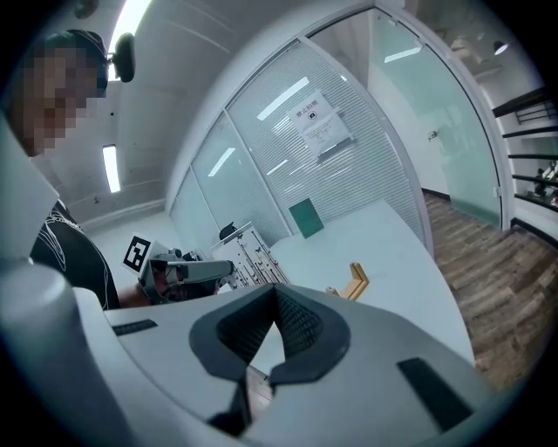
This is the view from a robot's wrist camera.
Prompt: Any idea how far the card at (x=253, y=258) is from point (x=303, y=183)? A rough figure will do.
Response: 99 cm

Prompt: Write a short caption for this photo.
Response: A gripper's view over a white table in an office with glass walls, with a person standing to the left.

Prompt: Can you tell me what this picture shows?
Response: It is a wide, fisheye view from a gripper with dark jaws, showing a white table with a few objects on it, a person holding a device with a black and white marker at the left, and glass partitions and a wood-look floor beyond.

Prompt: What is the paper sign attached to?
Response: The paper sign is on the glass partition behind the table.

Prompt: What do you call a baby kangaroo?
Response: A baby kangaroo is called a joey.

